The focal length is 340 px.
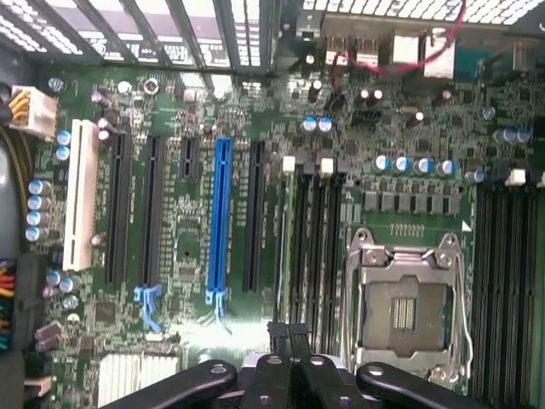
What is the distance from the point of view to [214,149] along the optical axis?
0.209 m

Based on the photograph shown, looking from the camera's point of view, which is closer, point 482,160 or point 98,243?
point 98,243

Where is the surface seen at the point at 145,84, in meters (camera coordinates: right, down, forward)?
(-0.078, -0.077, 0.207)

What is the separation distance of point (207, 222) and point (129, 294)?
0.065m

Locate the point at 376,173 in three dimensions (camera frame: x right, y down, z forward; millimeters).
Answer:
(66, -22, 212)

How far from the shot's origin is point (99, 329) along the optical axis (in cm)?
20.4

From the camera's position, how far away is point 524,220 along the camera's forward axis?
8.30 inches

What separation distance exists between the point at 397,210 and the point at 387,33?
0.340 ft

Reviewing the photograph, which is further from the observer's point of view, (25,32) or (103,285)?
(103,285)

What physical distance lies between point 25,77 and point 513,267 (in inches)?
12.71

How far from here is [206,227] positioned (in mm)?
208

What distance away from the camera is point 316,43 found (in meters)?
0.199

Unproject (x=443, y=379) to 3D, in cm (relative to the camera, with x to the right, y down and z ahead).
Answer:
(10.6, 10.6, 20.6)

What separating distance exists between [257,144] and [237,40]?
5.7 cm

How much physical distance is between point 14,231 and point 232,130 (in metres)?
0.143

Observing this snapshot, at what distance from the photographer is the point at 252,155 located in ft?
0.661

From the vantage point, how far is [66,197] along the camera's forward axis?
0.204m

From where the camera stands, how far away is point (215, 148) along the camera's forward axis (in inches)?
7.83

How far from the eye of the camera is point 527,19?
0.565 ft

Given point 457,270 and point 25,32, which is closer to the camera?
point 25,32

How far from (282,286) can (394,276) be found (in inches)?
2.70
